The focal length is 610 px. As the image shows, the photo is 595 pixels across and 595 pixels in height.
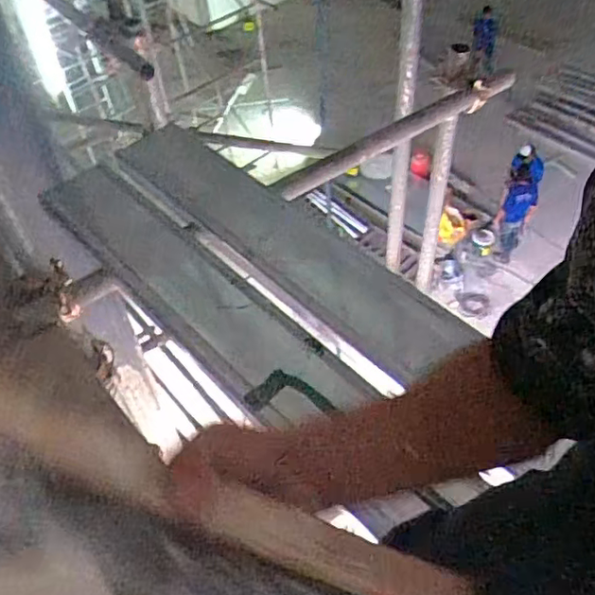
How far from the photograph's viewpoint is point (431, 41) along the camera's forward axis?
4.566ft

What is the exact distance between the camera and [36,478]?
0.822 ft

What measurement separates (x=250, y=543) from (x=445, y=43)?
1.412m

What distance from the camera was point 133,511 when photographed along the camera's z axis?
0.820 ft

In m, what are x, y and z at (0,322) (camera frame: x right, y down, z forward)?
(-0.532, 0.044, 1.092)

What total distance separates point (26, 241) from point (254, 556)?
91.5 centimetres

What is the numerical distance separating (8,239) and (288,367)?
51.6cm

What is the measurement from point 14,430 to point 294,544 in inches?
5.22

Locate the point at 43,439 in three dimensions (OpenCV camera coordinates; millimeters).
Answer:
(-113, 63, 270)

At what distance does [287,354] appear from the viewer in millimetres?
1052

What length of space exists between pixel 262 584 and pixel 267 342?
0.796 m

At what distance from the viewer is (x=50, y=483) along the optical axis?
0.820 ft

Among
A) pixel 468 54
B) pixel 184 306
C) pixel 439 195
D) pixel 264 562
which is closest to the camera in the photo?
pixel 264 562

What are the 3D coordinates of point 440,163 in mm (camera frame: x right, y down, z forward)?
(384, -361, 1626)

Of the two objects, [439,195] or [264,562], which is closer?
[264,562]

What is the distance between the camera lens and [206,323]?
1005 millimetres

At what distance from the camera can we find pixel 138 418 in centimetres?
201.1

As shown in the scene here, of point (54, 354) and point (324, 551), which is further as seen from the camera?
point (54, 354)

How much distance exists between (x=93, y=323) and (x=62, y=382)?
0.617 meters

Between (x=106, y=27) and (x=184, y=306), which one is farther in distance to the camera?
(x=106, y=27)

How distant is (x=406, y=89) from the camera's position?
1.587m

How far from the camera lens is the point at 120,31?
1548 millimetres

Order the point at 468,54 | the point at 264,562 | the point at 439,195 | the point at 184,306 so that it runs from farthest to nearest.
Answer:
the point at 439,195, the point at 468,54, the point at 184,306, the point at 264,562
